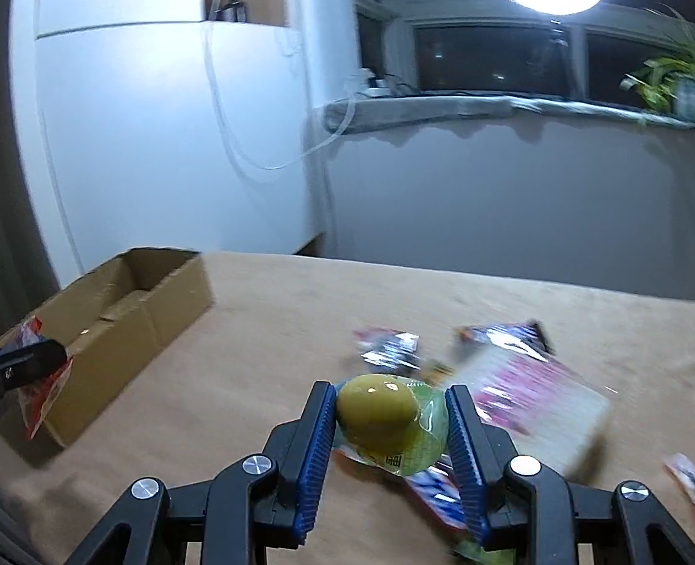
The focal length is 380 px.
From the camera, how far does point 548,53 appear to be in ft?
3.679

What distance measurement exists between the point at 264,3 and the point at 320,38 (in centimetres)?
17.7

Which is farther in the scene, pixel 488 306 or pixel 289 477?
pixel 488 306

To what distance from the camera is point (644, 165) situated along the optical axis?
1.859 ft

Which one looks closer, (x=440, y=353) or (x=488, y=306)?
(x=440, y=353)

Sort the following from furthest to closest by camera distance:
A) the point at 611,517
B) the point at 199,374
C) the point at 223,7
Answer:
1. the point at 223,7
2. the point at 199,374
3. the point at 611,517

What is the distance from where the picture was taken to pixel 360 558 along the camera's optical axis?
0.157m

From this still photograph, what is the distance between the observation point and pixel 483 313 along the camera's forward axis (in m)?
0.344

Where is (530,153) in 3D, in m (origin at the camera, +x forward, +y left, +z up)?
(0.677, -0.370, 0.271)

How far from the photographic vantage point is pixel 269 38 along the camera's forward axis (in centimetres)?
66.6

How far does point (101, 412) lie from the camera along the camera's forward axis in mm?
274

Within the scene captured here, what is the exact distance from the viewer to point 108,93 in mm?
393

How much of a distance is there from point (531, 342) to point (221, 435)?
0.811ft

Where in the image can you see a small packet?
(692, 481)

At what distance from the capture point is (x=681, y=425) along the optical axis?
17.7cm

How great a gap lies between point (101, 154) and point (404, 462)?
0.519 metres

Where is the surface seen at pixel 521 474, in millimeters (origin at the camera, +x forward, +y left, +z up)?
(68, -37, -42)

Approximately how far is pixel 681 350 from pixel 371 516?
0.309 meters
